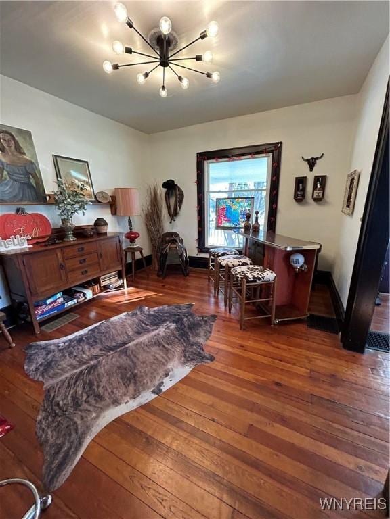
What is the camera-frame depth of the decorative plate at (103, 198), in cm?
334.2
